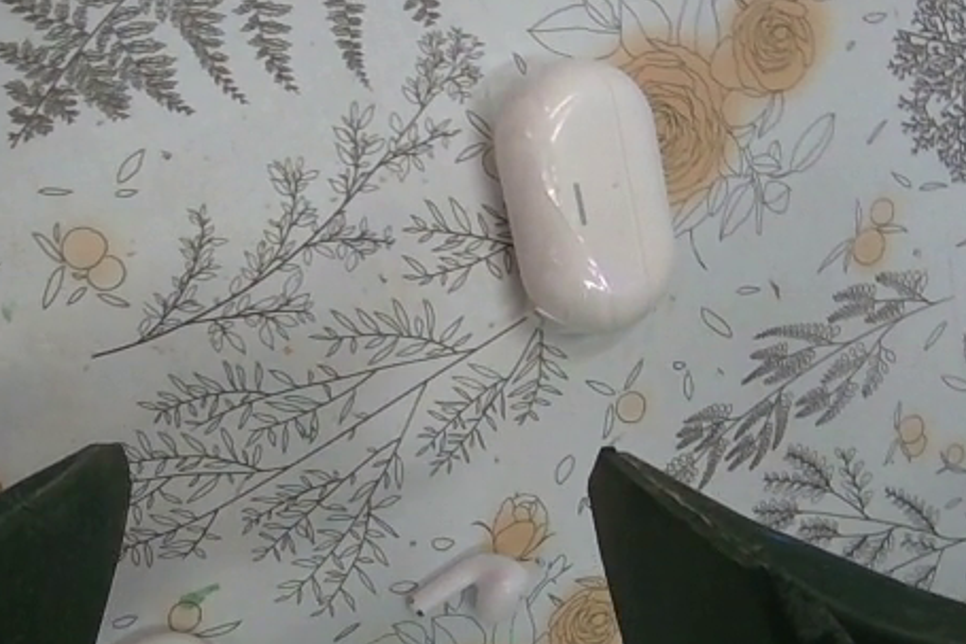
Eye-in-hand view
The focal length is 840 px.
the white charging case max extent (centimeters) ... 6.6
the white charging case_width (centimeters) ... 3.8
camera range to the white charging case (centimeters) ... 19.5
